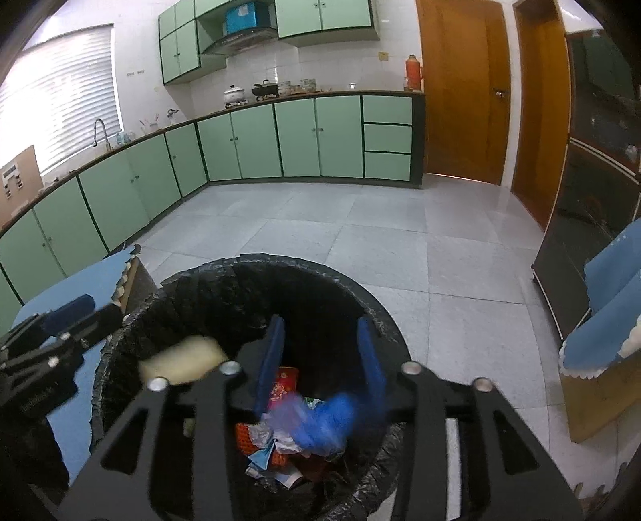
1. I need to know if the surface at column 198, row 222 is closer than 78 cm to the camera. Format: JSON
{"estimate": false}
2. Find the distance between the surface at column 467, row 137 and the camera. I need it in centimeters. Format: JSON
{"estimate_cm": 176.5}
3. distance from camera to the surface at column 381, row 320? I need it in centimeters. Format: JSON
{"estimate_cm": 21.3}
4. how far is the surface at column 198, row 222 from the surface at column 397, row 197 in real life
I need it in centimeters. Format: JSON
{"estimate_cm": 147.6}
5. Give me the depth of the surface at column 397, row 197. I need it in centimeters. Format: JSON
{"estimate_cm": 165.9}
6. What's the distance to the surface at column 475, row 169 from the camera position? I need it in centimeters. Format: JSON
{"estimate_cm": 191.4}
